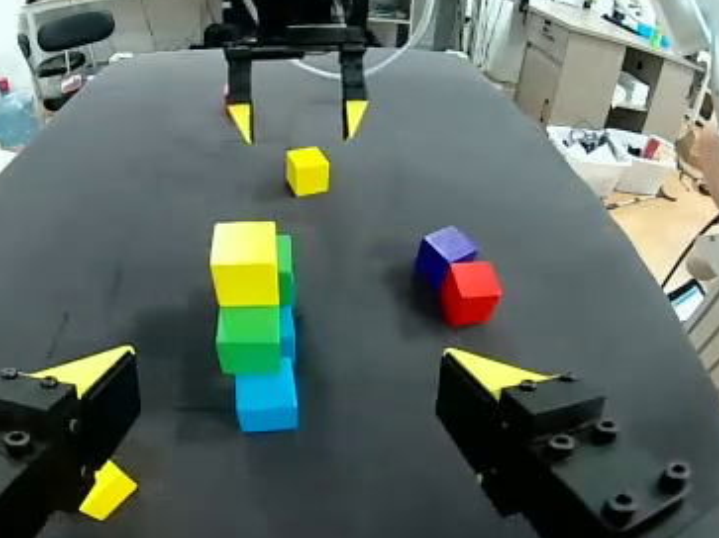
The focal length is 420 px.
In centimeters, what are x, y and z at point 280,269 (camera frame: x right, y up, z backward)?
(-4.2, -0.1, -22.1)

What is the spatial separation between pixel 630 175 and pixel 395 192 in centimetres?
208.0

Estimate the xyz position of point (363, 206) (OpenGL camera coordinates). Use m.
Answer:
(0.004, 0.055, -0.365)

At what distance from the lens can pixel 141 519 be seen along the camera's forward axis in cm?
16.5

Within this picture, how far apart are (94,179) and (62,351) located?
213mm

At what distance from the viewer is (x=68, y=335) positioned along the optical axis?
231 millimetres

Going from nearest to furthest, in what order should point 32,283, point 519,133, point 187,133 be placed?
1. point 32,283
2. point 187,133
3. point 519,133

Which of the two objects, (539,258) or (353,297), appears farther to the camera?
(539,258)

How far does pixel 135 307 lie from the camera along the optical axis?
25.8cm

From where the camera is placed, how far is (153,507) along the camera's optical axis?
17.2 cm

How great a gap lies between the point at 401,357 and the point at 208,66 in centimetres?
58.2

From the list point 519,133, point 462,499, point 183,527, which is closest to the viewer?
point 183,527

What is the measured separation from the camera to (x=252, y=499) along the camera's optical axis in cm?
18.7

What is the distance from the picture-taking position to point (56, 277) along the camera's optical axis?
261mm

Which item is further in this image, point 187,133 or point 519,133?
point 519,133

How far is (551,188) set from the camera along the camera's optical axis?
0.421 meters

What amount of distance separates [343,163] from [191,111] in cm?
22.5

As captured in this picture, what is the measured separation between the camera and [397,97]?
54.7 centimetres

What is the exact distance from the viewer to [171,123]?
17.54 inches

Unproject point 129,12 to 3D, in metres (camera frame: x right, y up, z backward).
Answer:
(-1.470, 1.662, -2.041)

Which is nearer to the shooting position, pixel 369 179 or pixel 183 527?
pixel 183 527

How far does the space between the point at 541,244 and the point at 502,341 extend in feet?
0.405

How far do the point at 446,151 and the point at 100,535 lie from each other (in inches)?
18.20
